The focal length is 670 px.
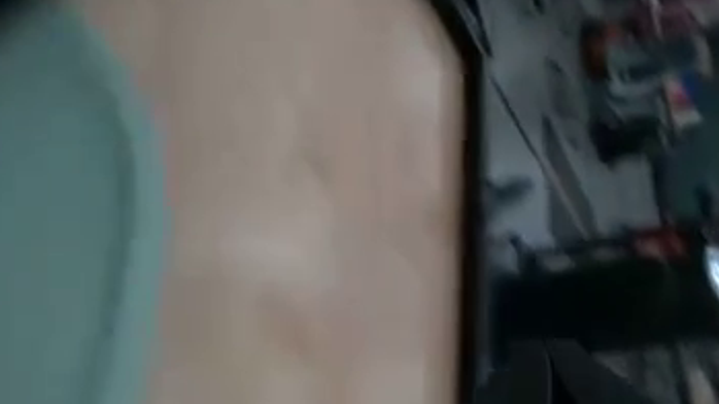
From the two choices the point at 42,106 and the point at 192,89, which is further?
the point at 192,89

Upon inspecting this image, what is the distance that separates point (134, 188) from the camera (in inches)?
10.65

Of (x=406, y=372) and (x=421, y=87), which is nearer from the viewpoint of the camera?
(x=406, y=372)

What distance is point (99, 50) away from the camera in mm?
271

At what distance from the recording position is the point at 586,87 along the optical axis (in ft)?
13.390

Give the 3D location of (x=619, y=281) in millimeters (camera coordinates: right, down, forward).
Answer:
(391, 119, 956)

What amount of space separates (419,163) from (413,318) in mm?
126

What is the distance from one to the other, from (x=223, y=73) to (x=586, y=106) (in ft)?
13.340

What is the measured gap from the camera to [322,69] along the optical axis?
1.362 feet

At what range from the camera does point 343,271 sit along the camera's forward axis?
386 millimetres

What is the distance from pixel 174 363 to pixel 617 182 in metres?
4.017

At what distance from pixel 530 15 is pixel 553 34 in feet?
0.605

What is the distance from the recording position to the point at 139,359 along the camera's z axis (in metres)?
0.252

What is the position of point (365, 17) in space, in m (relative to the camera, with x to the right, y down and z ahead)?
(0.007, -0.130, 0.488)

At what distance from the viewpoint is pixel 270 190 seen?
34.5 centimetres

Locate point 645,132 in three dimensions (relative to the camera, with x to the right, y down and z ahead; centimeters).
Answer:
(171.4, -42.2, 381.7)

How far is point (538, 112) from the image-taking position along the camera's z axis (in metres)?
4.177

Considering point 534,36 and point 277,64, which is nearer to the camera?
point 277,64

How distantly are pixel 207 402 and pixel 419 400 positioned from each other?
0.631 ft

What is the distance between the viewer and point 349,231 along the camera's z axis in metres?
0.402

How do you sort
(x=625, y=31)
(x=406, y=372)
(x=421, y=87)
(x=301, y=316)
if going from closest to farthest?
(x=301, y=316), (x=406, y=372), (x=421, y=87), (x=625, y=31)

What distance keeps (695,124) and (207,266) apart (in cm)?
411.5

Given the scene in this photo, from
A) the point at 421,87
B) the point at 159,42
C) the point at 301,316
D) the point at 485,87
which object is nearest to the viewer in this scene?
the point at 159,42
